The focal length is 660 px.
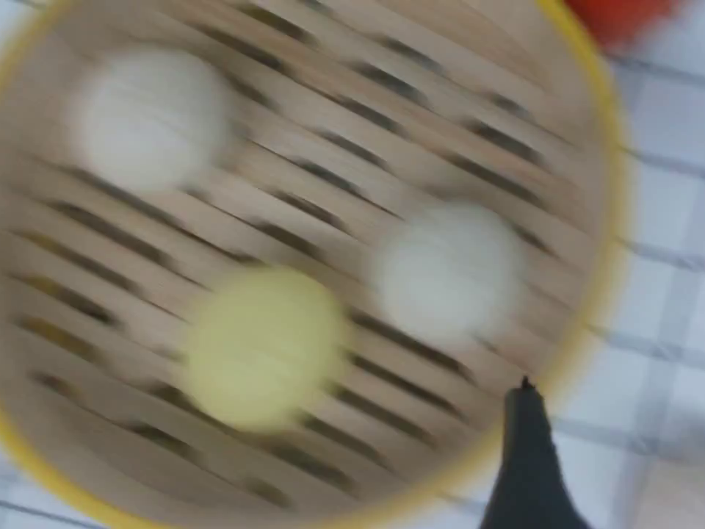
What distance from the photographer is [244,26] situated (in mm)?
253

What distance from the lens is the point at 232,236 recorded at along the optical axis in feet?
0.810

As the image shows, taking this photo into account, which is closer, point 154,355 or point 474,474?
point 474,474

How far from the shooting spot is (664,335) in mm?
260

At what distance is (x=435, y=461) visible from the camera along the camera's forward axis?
205 mm

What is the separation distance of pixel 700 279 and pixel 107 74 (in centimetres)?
23.3

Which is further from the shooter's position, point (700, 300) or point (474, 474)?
point (700, 300)

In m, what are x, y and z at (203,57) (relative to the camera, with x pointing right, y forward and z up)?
(-0.054, 0.251, 0.076)

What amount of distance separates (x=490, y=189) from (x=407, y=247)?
52 millimetres

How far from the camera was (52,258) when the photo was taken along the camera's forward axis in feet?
0.812

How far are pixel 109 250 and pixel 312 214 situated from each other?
0.074m

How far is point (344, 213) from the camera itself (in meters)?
0.245

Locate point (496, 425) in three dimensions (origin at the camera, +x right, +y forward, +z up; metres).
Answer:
(0.044, 0.198, -0.049)

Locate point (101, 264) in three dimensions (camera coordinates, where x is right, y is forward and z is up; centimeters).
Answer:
(-9.0, 24.7, 0.0)

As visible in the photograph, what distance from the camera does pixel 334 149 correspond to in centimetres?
24.7

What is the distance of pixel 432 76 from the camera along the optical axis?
0.806 feet

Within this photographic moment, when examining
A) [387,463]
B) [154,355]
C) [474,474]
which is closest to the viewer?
[474,474]

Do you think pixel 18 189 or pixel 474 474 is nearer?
pixel 474 474

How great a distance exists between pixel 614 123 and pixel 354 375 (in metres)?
0.119

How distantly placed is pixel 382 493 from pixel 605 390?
10.9 cm

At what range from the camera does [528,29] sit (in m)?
0.221

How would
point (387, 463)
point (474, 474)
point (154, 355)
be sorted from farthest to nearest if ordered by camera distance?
point (154, 355) > point (387, 463) > point (474, 474)

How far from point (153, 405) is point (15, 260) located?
71mm
